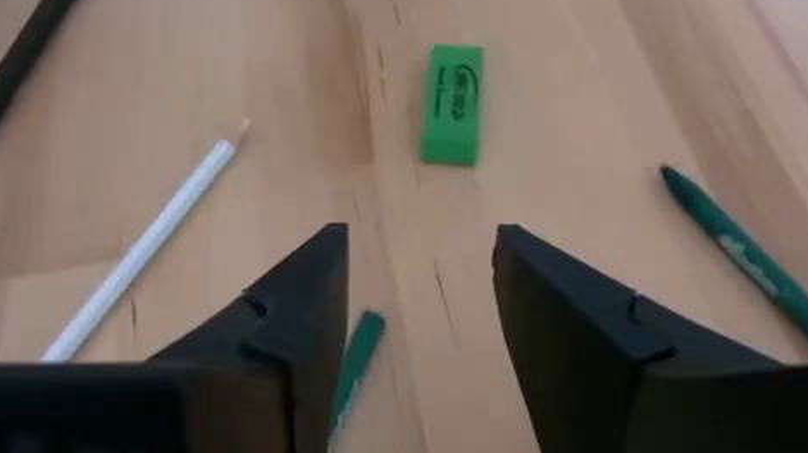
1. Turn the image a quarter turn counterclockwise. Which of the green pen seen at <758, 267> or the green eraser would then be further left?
the green eraser
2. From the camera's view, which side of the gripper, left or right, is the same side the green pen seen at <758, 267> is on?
right
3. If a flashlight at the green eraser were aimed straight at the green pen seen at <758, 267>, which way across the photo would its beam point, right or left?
right
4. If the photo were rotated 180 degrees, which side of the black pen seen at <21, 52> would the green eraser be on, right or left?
left
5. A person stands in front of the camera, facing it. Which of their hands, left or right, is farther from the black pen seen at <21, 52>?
left
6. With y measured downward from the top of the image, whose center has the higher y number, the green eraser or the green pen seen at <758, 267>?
the green pen
